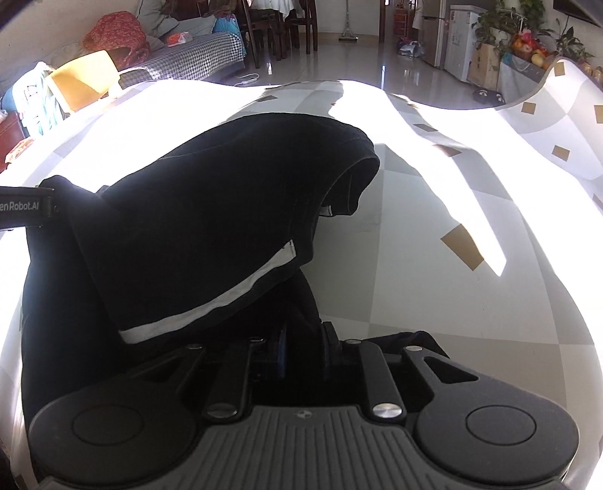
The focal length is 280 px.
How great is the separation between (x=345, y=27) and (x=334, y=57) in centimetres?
193.7

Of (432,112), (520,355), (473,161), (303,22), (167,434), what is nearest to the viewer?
(167,434)

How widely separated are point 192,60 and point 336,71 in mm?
1097

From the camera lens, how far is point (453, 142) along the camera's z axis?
37.3cm

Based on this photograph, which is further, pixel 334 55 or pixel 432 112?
pixel 334 55

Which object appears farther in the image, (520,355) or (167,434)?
(520,355)

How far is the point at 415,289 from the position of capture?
0.196 meters

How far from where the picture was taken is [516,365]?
0.147 m

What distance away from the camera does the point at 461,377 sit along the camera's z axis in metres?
0.068

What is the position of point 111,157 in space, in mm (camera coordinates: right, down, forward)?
(-357, -195, 407)

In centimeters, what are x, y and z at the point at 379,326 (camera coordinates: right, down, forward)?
(5.1, 4.3, 18.0)

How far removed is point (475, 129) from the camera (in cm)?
48.9

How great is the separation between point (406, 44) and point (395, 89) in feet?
5.941

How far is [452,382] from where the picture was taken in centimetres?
6.8

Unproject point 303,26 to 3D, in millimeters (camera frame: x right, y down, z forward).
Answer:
(7, -2470, 2167)

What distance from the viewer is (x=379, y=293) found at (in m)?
0.197

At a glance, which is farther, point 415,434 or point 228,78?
point 228,78

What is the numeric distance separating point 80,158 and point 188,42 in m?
1.308

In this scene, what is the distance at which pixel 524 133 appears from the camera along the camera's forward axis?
0.456 metres

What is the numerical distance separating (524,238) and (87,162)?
2.265 feet

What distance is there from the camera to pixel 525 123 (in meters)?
0.464

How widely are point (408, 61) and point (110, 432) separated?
3.265 m

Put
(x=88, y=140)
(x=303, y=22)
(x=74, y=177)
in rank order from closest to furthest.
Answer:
(x=74, y=177) < (x=88, y=140) < (x=303, y=22)
